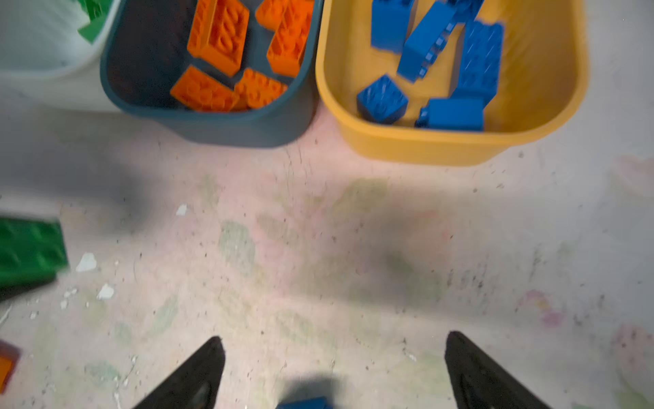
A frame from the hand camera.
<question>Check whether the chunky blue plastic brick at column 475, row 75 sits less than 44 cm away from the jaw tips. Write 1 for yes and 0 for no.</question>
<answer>1</answer>
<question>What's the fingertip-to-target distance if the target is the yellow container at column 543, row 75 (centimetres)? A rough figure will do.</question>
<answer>22 cm</answer>
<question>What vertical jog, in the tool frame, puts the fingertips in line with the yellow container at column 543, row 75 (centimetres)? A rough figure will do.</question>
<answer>up 10 cm</answer>
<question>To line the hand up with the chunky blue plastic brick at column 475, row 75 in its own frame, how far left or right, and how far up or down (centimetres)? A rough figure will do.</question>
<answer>right 12 cm, up 10 cm</answer>
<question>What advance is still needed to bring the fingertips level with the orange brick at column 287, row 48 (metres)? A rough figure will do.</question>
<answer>0.20 m</answer>
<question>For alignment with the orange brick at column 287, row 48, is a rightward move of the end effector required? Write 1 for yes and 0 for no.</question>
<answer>0</answer>
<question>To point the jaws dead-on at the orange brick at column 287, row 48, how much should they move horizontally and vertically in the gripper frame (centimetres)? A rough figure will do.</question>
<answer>left 4 cm, up 12 cm</answer>
